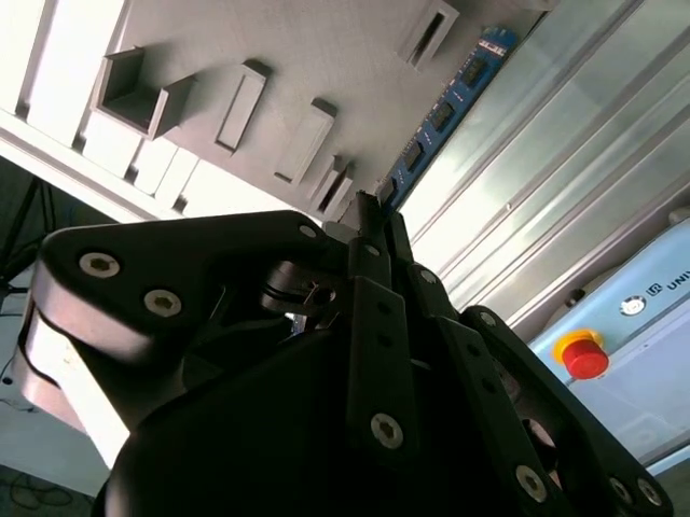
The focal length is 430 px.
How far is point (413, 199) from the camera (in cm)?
30.7
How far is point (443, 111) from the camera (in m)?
0.151
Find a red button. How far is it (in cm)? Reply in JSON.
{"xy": [585, 360], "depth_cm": 30.1}
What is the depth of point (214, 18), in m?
0.248
